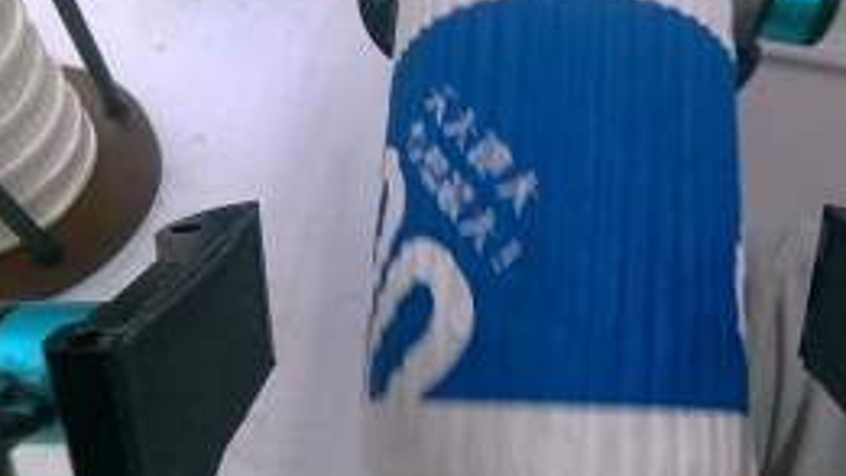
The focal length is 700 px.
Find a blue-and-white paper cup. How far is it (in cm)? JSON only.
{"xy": [555, 438], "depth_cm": 8.3}
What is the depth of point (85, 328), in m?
0.068
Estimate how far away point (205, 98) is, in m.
0.286
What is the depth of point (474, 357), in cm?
8.7
